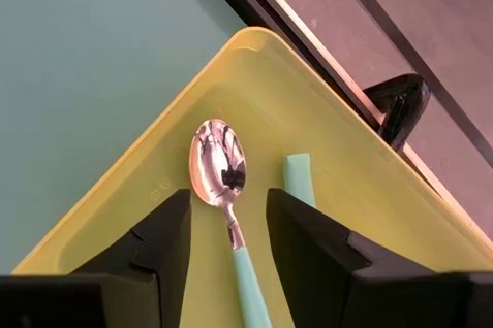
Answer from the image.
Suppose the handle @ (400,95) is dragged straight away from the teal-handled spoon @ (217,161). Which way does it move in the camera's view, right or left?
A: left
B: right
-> B
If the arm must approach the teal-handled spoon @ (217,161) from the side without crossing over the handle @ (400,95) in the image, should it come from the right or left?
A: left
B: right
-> A
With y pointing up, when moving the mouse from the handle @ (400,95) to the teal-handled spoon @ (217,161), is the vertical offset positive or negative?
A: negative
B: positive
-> A
